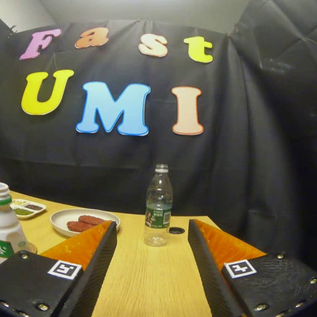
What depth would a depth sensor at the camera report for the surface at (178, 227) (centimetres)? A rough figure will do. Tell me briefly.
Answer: Around 56 centimeters.
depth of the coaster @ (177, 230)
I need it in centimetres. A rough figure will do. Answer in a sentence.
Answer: It's roughly 52 centimeters from the lens.
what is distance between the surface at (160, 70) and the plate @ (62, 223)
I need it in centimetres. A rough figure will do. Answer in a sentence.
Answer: They're about 98 centimeters apart.
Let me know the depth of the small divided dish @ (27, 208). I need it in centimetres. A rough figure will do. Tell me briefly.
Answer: 49 centimeters.
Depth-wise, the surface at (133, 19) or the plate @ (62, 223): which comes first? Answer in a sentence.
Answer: The plate @ (62, 223) is nearer.
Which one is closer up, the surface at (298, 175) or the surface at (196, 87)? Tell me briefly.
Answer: Should be the surface at (298, 175).
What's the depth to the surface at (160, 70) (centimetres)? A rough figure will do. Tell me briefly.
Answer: Roughly 92 centimeters.
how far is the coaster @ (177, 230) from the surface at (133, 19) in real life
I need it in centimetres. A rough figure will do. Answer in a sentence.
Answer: I'd say 158 centimeters.
